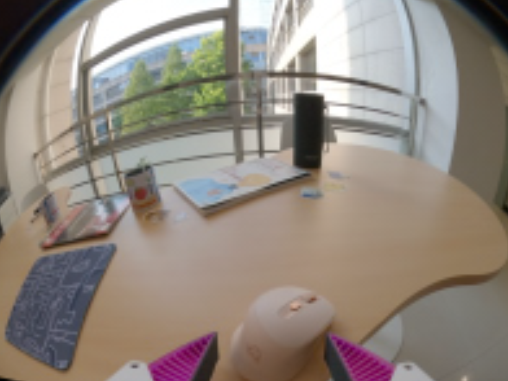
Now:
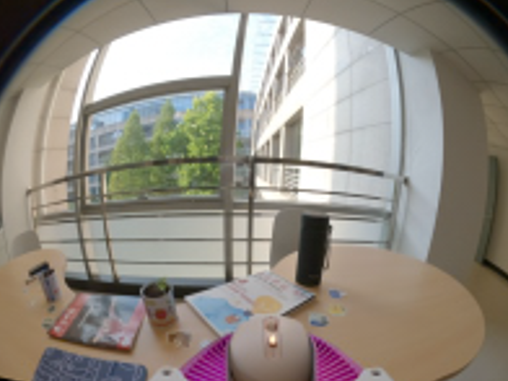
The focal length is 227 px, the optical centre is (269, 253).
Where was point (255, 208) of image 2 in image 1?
[264, 121]
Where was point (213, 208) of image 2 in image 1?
[222, 125]
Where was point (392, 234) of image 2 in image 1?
[411, 153]
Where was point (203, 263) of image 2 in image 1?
hidden
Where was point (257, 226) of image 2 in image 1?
[268, 138]
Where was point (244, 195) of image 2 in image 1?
[253, 109]
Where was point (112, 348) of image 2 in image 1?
[92, 237]
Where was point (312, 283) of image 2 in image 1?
[311, 166]
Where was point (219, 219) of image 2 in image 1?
[228, 134]
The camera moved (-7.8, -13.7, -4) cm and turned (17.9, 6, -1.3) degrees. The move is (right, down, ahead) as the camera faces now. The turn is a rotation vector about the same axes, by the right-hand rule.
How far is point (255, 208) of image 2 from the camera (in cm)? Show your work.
In image 1: (264, 121)
Lens distortion: too large to triangulate
Estimated depth ≈ 182.3 cm
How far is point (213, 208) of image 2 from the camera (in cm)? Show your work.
In image 1: (222, 125)
Lens distortion: too large to triangulate
Estimated depth ≈ 180.1 cm
